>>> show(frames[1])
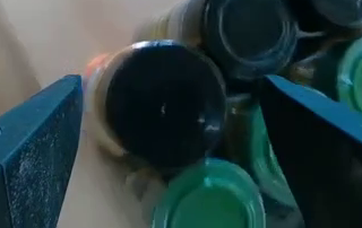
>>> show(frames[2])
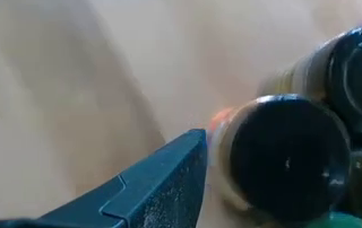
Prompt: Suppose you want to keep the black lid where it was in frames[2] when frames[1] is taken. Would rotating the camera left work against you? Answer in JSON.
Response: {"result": "no"}

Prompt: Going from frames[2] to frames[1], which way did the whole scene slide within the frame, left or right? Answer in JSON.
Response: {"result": "left"}

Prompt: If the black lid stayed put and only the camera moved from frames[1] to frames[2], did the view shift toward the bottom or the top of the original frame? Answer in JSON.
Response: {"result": "the top"}

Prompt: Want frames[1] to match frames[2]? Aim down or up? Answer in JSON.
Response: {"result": "up"}

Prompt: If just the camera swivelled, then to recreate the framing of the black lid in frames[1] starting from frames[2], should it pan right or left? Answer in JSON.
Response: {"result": "right"}

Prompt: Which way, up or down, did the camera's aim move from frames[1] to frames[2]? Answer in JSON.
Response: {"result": "up"}

